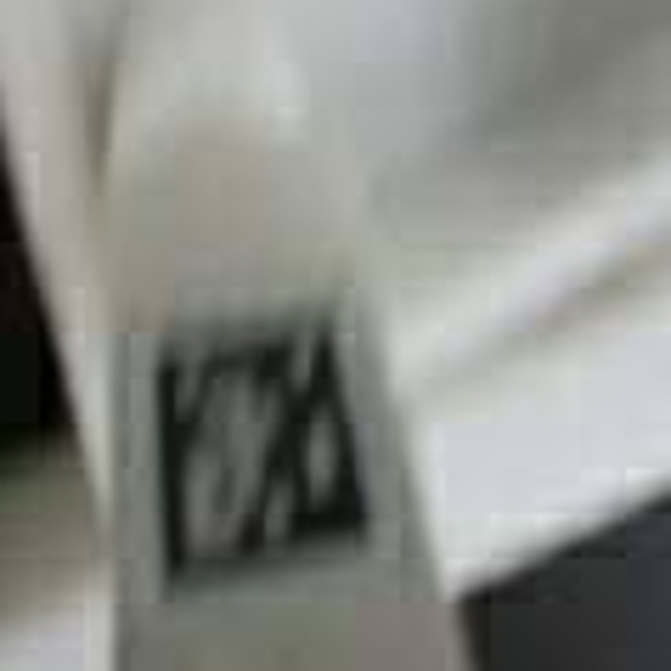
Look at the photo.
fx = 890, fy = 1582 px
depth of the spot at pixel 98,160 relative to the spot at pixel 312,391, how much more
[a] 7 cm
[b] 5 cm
b
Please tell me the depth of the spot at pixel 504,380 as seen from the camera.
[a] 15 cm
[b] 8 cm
a
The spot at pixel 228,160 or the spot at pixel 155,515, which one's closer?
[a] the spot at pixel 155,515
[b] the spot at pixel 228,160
a
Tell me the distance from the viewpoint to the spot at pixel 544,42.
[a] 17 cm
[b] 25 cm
a
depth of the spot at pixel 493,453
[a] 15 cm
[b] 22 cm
a
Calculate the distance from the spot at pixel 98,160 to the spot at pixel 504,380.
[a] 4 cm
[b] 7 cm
b
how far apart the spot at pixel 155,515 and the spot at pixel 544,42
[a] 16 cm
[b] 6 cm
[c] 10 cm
c
